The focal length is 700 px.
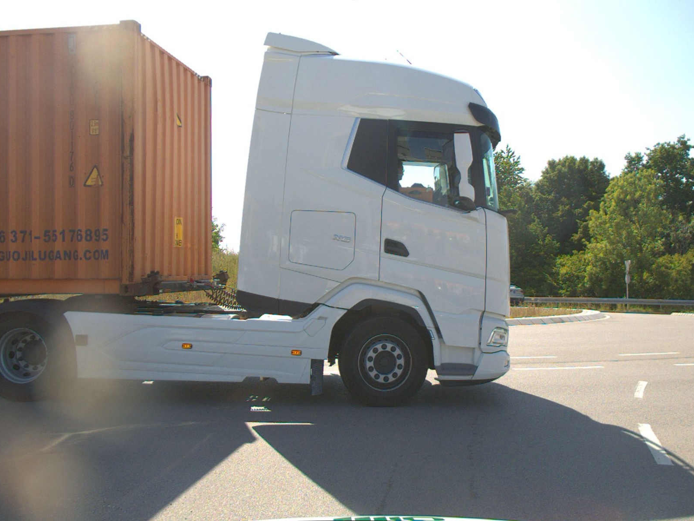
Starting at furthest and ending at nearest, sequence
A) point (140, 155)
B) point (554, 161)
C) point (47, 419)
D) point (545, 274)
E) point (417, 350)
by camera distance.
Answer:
1. point (554, 161)
2. point (545, 274)
3. point (140, 155)
4. point (417, 350)
5. point (47, 419)

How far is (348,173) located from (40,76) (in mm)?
3620

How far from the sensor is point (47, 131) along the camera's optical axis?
782 centimetres

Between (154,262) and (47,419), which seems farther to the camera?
(154,262)

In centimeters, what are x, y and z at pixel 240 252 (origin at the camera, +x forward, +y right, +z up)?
(764, -115, 8)

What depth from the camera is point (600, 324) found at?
19.9 m

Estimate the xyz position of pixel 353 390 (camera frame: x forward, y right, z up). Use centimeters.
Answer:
(757, 7, -133)

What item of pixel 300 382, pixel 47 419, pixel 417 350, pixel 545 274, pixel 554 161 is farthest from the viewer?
pixel 554 161

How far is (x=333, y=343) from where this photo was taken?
7634mm

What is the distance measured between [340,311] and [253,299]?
1.11m

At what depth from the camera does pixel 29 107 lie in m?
7.84

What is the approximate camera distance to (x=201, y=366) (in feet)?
25.2

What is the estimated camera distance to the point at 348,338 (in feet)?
25.0

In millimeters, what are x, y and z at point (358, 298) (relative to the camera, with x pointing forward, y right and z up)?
(7575, 121, -389)

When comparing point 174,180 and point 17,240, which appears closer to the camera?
point 17,240

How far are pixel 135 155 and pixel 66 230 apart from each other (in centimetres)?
123

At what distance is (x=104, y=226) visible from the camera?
774cm

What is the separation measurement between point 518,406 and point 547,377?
7.29ft

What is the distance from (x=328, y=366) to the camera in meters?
7.59

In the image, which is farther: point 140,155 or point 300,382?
point 300,382

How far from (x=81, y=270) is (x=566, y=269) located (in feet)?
147

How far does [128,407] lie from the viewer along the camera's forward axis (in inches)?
296

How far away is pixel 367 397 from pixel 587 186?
64.2 meters
